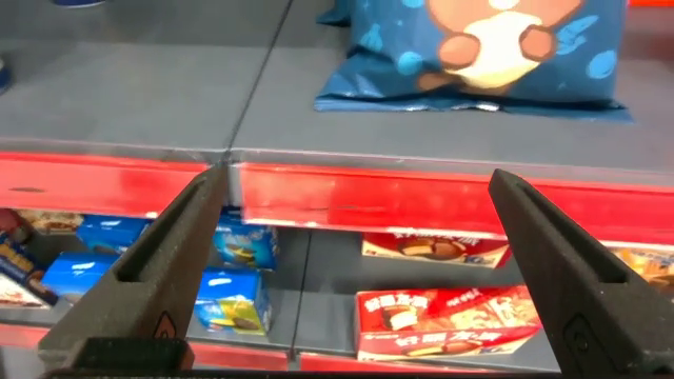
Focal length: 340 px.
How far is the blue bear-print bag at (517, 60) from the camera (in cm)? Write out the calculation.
Real size ≈ 16.2 cm
Edges: (347, 60), (617, 60)
Size in pixels = 617 - 347 = 270 px
Depth = focal length · real size / size in pixels = 340 · 16.2 / 270 = 20.4 cm
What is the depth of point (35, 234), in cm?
62.6
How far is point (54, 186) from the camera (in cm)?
23.2
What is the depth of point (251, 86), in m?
0.266
